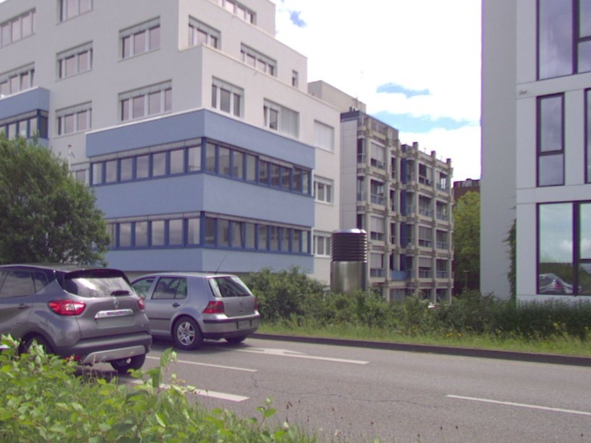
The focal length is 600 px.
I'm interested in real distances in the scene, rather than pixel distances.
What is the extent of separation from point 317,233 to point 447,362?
1268 inches

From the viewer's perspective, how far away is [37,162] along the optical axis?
1912 cm

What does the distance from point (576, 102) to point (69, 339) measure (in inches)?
769

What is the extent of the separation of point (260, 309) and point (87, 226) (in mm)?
12510

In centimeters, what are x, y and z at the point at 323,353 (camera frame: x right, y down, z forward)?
(46, 225, 1076)

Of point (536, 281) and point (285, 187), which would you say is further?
point (285, 187)

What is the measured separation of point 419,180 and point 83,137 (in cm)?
4758

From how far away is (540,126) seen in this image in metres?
22.3

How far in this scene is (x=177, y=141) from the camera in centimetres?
3095

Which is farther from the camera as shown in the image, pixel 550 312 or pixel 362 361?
pixel 550 312

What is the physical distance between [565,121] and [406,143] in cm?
5024

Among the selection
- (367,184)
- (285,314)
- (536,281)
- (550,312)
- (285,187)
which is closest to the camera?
(285,314)

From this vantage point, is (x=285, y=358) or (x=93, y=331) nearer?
(x=93, y=331)

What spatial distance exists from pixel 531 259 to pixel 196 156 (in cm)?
1681

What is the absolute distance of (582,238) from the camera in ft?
70.7

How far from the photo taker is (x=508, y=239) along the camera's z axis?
2821cm

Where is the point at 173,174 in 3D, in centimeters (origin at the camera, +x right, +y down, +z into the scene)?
(-772, -295, 3776)

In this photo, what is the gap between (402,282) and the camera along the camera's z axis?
6933cm

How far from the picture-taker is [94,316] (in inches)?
256

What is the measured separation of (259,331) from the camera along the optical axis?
1026 cm

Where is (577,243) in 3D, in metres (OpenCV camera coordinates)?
(8.83, 0.72, 21.43)

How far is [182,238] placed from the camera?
1199 inches

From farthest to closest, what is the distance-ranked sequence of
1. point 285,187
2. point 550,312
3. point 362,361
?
point 285,187
point 550,312
point 362,361
